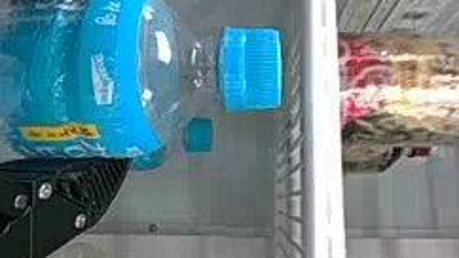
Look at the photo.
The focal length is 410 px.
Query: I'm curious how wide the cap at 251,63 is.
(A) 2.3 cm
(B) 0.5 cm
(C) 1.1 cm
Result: (A)
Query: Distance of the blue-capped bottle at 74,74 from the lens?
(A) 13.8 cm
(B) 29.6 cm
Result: (A)
